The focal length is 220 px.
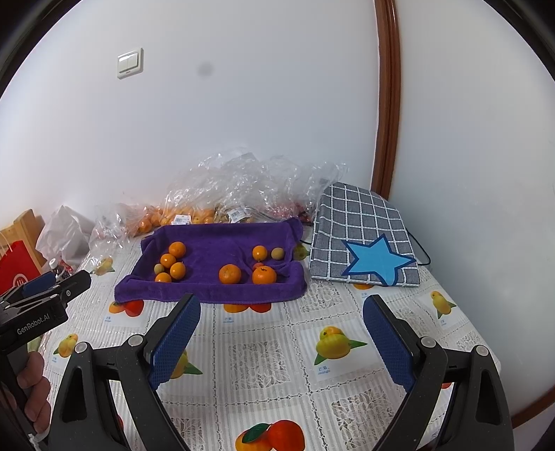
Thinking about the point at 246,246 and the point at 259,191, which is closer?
the point at 246,246

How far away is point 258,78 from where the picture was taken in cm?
52.2

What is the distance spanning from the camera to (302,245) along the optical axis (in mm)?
509

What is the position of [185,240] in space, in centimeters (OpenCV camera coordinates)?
(-23.2, 3.7, 51.1)

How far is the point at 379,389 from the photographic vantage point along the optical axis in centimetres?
20.6

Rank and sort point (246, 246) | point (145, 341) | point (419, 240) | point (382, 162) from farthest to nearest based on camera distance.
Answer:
point (382, 162), point (419, 240), point (246, 246), point (145, 341)

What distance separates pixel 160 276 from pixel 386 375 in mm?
425

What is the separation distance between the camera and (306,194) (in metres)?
0.524

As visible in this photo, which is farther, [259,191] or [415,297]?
[259,191]

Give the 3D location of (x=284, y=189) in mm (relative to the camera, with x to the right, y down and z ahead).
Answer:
(17, -92, 548)

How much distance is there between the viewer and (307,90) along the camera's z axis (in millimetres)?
559

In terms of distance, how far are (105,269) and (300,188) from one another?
539 mm

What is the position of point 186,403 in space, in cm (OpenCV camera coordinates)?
(-12.2, 23.1, 19.5)

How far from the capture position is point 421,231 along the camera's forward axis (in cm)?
55.0

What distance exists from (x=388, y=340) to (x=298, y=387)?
0.727ft

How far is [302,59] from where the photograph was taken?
50.7 cm

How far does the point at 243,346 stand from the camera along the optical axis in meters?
0.286

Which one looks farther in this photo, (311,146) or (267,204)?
(311,146)

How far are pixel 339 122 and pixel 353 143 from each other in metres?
0.089

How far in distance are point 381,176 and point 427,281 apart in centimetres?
42.7

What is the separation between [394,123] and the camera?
0.581 meters

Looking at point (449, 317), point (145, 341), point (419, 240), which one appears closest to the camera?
point (145, 341)

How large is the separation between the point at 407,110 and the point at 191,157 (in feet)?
2.251
